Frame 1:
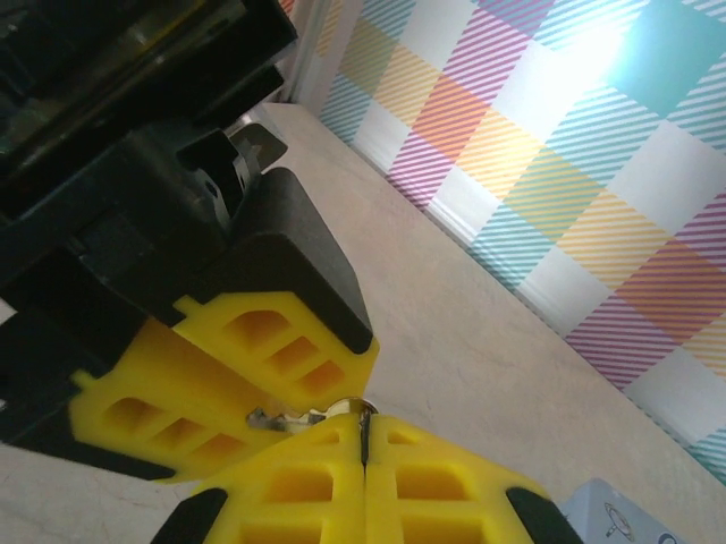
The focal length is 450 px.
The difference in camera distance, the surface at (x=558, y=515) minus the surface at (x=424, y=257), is -50.3 cm.
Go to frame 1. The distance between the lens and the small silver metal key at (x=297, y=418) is 10.4 cm.
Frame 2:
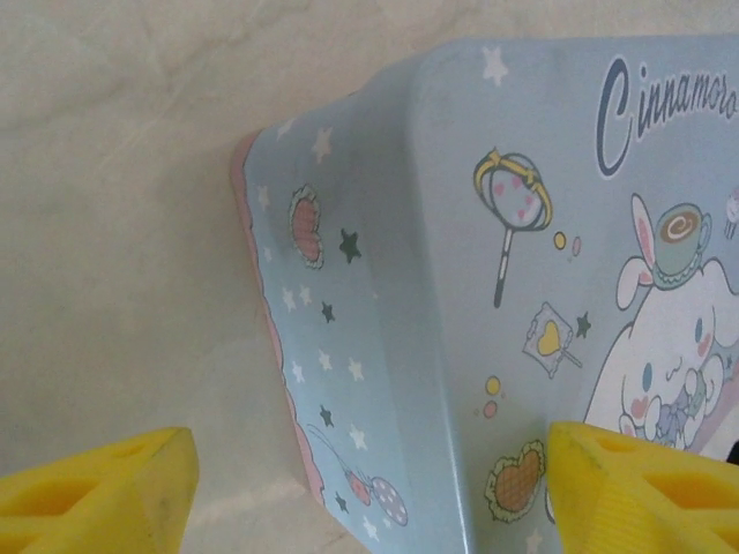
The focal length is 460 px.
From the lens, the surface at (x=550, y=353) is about 8.8 cm away.
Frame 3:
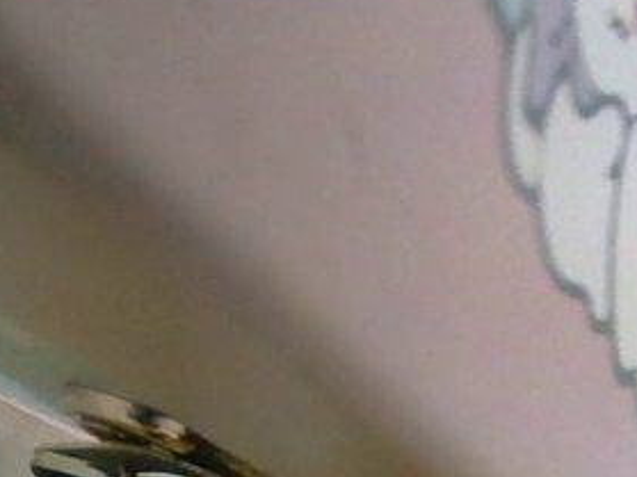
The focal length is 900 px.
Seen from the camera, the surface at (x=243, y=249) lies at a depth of 4.1 cm.
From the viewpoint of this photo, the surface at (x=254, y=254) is 4.1 cm away.
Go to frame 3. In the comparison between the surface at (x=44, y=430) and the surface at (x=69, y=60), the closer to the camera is the surface at (x=69, y=60).
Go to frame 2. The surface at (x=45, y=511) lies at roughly 7.1 cm from the camera.
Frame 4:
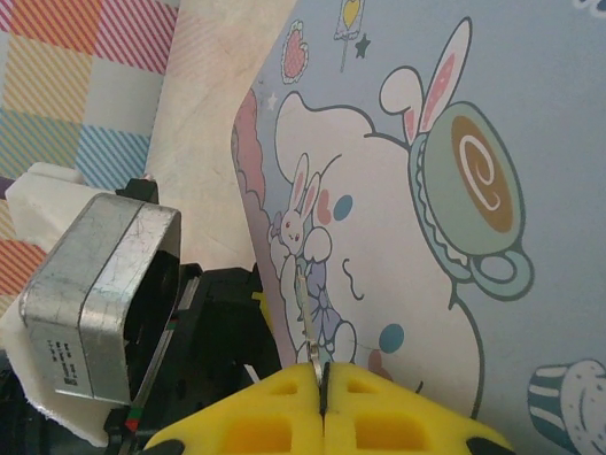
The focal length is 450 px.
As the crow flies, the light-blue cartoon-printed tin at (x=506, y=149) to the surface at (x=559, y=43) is 1.8 cm.
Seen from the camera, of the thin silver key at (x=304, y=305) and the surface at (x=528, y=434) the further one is the thin silver key at (x=304, y=305).
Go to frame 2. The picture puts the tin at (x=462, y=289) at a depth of 7.1 cm.
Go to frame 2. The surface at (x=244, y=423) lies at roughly 13.2 cm from the camera.
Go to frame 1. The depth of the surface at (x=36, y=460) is 24.2 cm.
